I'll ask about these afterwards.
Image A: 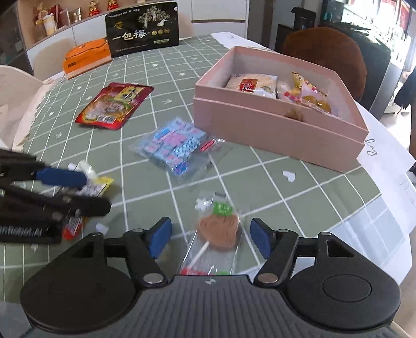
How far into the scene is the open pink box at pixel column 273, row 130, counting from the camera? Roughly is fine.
195 millimeters
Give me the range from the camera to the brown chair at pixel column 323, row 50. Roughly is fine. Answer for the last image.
686 millimeters
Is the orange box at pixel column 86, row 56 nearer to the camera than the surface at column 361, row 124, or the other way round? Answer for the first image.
The surface at column 361, row 124
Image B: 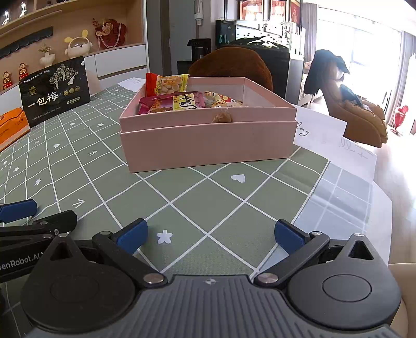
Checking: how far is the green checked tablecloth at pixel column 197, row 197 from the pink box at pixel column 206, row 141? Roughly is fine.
60 millimeters
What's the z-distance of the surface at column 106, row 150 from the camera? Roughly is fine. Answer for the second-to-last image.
222 millimeters
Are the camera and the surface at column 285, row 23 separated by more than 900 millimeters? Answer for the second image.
Yep
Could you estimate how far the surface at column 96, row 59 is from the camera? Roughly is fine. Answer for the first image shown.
426 millimeters
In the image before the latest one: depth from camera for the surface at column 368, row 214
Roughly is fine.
165 millimeters
